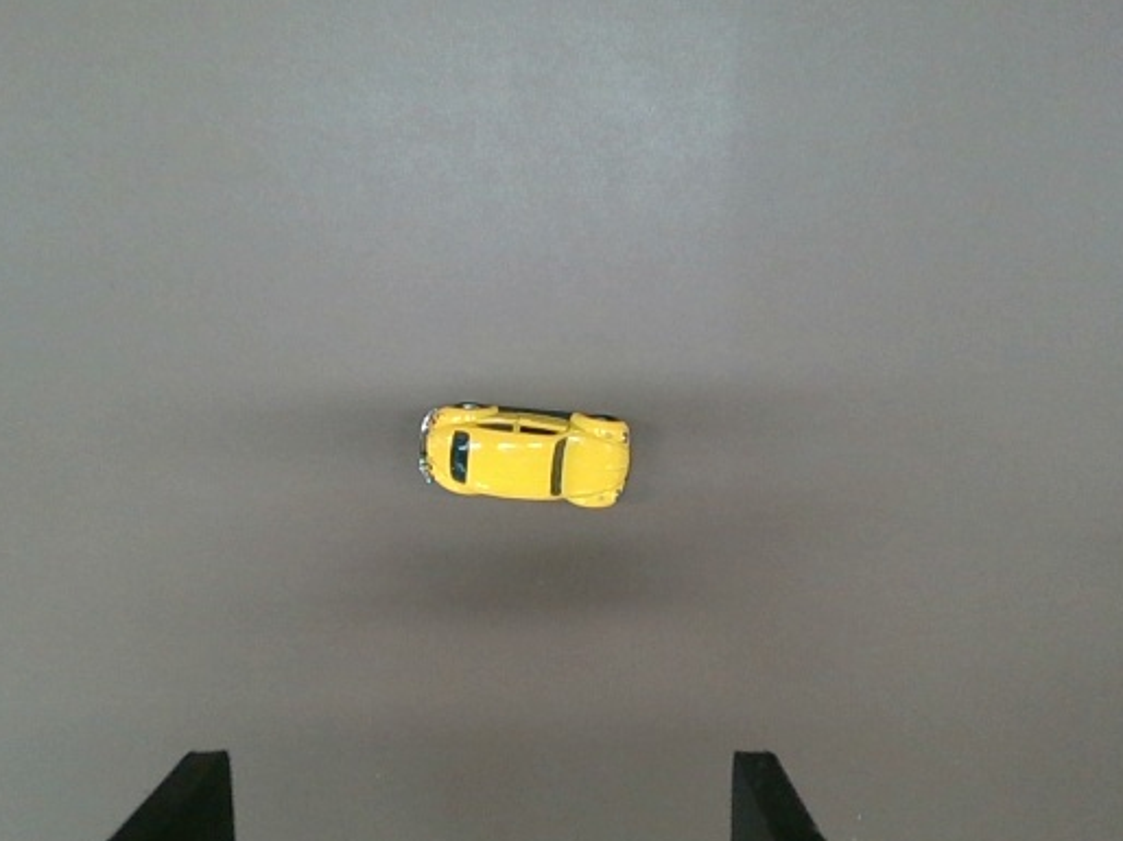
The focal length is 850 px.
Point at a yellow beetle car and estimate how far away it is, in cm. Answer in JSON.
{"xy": [481, 448], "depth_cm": 42.2}
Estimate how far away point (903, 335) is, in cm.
43.9
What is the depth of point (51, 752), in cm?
49.9
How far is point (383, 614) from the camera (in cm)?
47.8
